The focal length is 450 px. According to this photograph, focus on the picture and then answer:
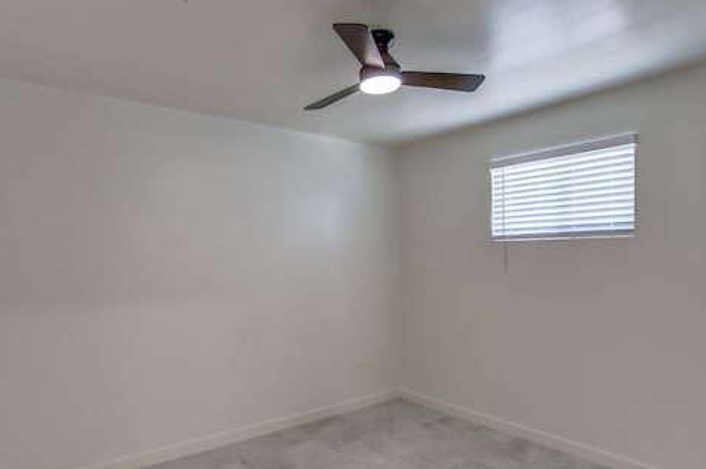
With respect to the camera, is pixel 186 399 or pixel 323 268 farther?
pixel 323 268

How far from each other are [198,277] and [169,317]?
0.37m

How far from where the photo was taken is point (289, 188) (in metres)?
3.97

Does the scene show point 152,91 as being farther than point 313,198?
No

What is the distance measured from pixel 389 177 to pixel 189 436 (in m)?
3.04

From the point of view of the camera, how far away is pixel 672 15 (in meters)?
2.28

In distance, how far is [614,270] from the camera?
3.17 m

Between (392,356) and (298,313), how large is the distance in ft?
4.18

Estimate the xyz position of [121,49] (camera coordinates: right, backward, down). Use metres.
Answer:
(-1.24, -2.40, -0.99)

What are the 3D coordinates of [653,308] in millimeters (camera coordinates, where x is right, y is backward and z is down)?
(1928, -2984, 486)

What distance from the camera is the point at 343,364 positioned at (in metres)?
4.26

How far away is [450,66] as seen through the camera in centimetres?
280

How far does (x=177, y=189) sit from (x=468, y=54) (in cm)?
220

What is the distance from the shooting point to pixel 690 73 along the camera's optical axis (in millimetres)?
2892

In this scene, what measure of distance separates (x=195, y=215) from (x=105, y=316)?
3.17ft

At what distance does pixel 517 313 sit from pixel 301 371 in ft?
6.26

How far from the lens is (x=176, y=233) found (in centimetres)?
332

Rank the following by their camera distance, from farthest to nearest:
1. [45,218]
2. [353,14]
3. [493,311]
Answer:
1. [493,311]
2. [45,218]
3. [353,14]

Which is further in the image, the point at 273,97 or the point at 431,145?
the point at 431,145

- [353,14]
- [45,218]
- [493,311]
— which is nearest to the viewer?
[353,14]

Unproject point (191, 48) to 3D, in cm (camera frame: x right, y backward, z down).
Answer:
(-87, -242, -99)

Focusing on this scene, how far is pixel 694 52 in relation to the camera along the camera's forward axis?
106 inches

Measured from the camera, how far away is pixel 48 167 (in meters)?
2.83
